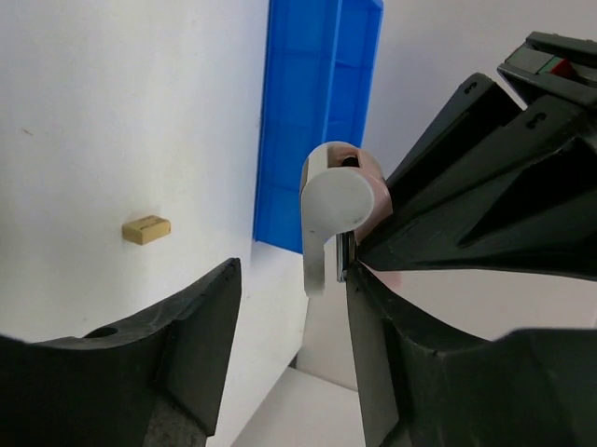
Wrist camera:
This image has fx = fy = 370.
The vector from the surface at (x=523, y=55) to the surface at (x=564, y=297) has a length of 67.3 cm.
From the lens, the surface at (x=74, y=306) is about 27.0 cm away.
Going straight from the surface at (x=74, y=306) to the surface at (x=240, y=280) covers 19.5 cm.
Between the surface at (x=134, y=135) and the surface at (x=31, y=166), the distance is 8.0 cm.
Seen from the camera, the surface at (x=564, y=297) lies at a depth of 64.5 cm.
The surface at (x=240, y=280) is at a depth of 14.8 cm.
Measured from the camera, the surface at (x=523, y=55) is 12.7 cm away.
